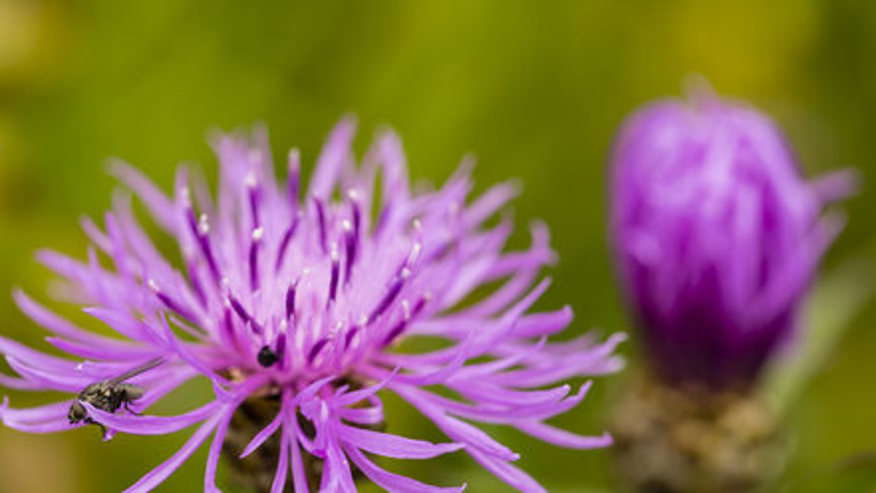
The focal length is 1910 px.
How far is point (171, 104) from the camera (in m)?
0.189
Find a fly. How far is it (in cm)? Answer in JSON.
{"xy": [110, 394], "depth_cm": 11.3}
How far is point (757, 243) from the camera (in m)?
0.142
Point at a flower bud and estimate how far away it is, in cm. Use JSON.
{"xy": [714, 235], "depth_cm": 14.1}
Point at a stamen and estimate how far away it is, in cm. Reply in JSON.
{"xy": [352, 235], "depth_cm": 12.3}
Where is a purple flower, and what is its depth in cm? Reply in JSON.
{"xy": [308, 330], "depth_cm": 11.8}
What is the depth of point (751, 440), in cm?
14.9
